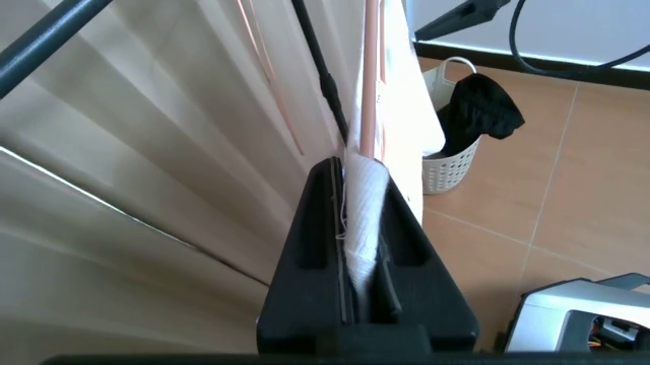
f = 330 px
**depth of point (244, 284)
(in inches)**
Point (244, 284) appears at a camera distance of 41.5 in.

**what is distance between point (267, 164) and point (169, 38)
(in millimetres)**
The real-world distance between point (267, 164) and point (169, 38) is approximately 500 mm.

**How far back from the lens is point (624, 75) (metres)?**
In this image, the depth of point (624, 75) is roughly 1.303 m.

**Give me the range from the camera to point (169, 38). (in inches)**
In this image, the depth of point (169, 38) is roughly 24.4 in.

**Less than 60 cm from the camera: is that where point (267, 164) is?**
No.

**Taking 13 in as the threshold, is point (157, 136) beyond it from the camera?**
Yes.

